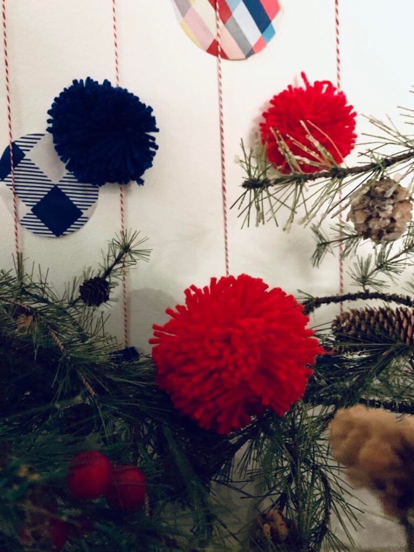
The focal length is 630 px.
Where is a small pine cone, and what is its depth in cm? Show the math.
Pixel: (269, 529)
Opposite edges: (256, 546), (281, 515)
Apparent span = √((281 − 256)² + (546 − 515)²) = 40 px
Physical span ≈ 2.0 cm
Distance = focal length × physical span ÷ apparent span = 630 × 2.0 ÷ 40 = 31.5 cm
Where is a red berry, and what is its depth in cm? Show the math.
Pixel: (89, 475)
Opposite edges: (78, 498), (98, 452)
Apparent span = √((98 − 78)² + (498 − 452)²) = 50 px
Physical span ≈ 2.0 cm
Distance = focal length × physical span ÷ apparent span = 630 × 2.0 ÷ 50 = 25.2 cm
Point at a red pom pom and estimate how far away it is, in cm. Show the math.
Pixel: (234, 352)
Opposite edges: (158, 380), (307, 321)
Apparent span = √((307 − 158)² + (380 − 321)²) = 160 px
Physical span ≈ 8.2 cm
Distance = focal length × physical span ÷ apparent span = 630 × 8.2 ÷ 160 = 32.3 cm
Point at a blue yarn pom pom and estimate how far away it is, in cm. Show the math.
Pixel: (102, 133)
Opposite edges: (59, 95), (145, 169)
Apparent span = √((145 − 59)² + (169 − 95)²) = 113 px
Physical span ≈ 7.4 cm
Distance = focal length × physical span ÷ apparent span = 630 × 7.4 ÷ 113 = 41.3 cm
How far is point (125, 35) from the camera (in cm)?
42.8
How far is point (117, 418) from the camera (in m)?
0.31
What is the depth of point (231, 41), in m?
0.44
